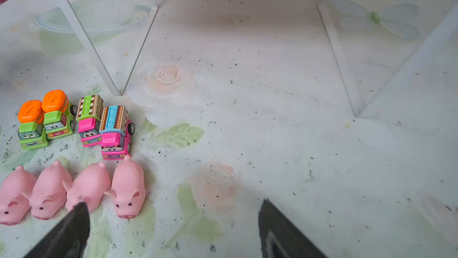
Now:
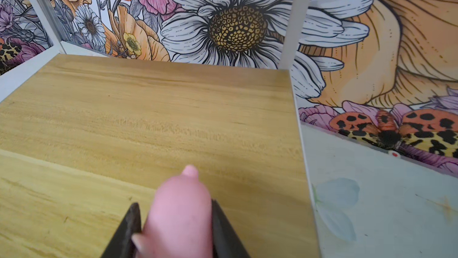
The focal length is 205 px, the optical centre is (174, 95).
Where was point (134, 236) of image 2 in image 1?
on the gripper
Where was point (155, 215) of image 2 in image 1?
moved
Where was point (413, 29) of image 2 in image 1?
out of view
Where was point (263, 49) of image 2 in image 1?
out of view
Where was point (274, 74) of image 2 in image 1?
out of view
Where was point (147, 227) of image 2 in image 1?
moved
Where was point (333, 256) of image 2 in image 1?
[402, 48]
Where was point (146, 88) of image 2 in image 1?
out of view
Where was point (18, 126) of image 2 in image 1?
out of view
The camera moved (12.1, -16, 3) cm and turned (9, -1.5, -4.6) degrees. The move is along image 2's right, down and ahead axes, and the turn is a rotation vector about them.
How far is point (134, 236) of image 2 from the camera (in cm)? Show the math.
In image 1: it moves with the camera, so can't triangulate
Depth ≈ 7.2 cm
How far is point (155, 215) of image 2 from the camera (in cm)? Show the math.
In image 1: it moved, so can't triangulate
Depth ≈ 8.1 cm
